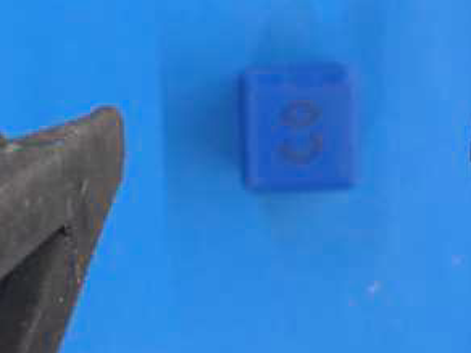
The true width of the blue block is 3.5 cm.
